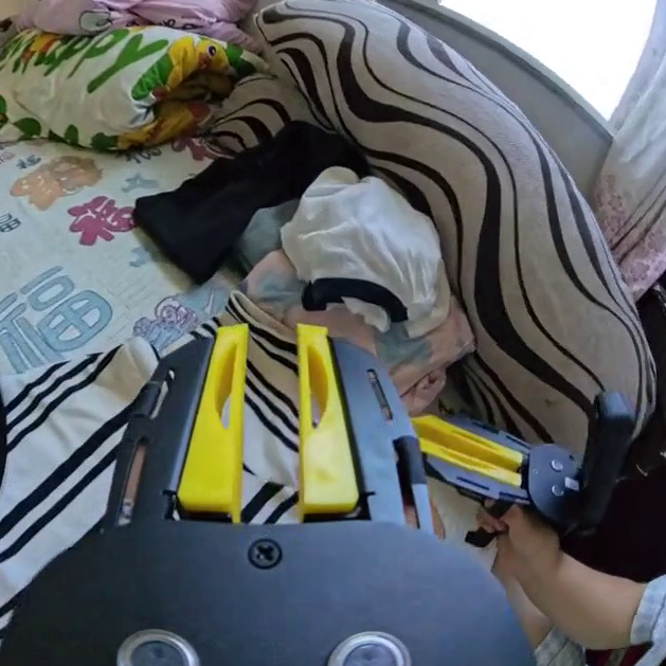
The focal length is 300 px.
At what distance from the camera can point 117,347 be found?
10.38 inches

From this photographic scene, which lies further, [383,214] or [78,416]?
[383,214]

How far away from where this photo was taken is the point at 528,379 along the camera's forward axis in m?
0.323

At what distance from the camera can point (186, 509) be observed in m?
0.057

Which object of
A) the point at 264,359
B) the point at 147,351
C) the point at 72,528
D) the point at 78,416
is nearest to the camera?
the point at 72,528

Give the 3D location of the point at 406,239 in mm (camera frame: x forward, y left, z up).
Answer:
(305, -80, 97)

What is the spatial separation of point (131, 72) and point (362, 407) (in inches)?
27.80

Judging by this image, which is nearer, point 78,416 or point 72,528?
point 72,528

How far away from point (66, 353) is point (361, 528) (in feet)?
1.125

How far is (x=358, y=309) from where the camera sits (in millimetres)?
316

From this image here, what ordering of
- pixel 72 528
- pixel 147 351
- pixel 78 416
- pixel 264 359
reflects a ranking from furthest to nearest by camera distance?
pixel 264 359 → pixel 147 351 → pixel 78 416 → pixel 72 528

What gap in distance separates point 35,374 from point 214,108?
760 mm

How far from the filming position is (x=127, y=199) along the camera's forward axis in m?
0.396

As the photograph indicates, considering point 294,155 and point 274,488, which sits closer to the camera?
point 274,488

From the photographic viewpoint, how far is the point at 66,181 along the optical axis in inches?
14.00

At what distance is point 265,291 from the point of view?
357 millimetres

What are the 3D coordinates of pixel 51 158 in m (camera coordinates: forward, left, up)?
(0.368, 0.581, 0.377)

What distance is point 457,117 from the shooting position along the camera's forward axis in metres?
0.311

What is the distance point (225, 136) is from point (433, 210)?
1.781 feet

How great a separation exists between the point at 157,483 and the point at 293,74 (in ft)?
2.063

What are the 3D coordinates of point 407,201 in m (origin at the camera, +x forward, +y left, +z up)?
(0.340, -0.095, 0.157)

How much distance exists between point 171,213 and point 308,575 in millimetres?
464

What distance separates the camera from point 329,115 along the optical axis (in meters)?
0.415
